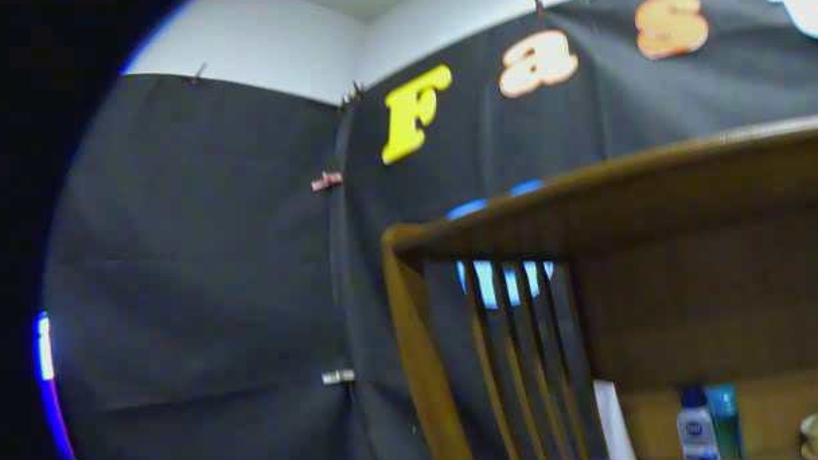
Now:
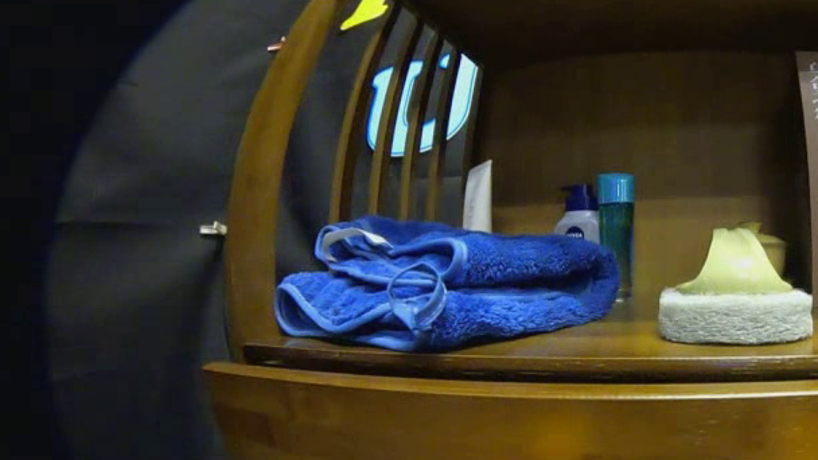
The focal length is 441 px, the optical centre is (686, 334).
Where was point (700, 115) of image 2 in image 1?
[776, 294]
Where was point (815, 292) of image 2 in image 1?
out of view
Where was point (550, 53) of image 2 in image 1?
[625, 245]
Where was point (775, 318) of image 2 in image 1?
out of view
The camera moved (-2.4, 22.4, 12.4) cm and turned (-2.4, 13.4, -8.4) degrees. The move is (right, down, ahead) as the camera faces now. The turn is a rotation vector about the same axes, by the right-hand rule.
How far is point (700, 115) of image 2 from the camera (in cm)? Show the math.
Match in image 1: (776, 294)
Lens distortion: too large to triangulate
Estimated depth: about 47.0 cm
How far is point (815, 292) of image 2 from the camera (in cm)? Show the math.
Match in image 1: out of view, so can't triangulate
Estimated depth: about 34.7 cm
